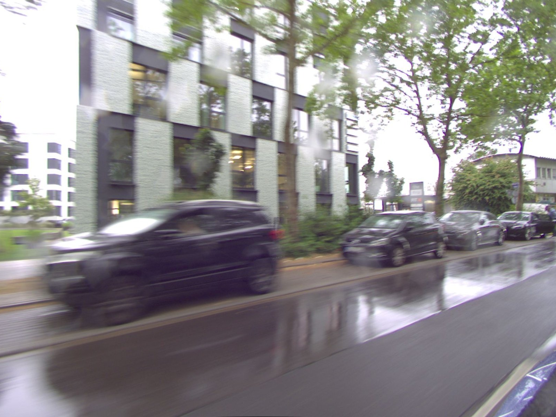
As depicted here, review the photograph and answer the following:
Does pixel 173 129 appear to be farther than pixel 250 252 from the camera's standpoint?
Yes

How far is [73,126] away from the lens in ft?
51.6

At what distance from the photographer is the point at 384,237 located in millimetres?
9175

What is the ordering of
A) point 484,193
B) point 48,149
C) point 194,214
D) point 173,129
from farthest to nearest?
point 48,149 → point 484,193 → point 173,129 → point 194,214

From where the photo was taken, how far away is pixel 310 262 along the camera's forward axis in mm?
9674

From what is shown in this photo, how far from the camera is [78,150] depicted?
623 inches

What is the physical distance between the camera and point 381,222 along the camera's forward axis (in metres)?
11.4

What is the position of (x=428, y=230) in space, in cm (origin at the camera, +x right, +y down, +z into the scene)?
(432, 60, 1015)

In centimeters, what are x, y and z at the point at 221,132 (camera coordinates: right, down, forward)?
(-357, -454, 2133)

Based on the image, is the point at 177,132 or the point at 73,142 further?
the point at 177,132

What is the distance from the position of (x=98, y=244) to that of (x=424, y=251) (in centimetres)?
858

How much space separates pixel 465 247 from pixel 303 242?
6916 millimetres

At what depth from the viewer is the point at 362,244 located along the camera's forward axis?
30.2 ft

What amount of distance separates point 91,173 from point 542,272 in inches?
683

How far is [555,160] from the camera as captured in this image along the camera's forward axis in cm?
5166

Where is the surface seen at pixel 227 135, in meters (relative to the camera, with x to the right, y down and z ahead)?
(-3.24, -4.47, 21.65)

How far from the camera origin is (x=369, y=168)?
26.0m

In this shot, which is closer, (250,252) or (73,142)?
(250,252)

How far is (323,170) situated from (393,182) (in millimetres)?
5902

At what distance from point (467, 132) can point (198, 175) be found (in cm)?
1523

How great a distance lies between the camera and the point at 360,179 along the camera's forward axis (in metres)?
31.5

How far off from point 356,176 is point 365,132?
13.3m

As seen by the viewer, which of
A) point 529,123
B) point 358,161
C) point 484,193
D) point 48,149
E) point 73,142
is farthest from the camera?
point 48,149
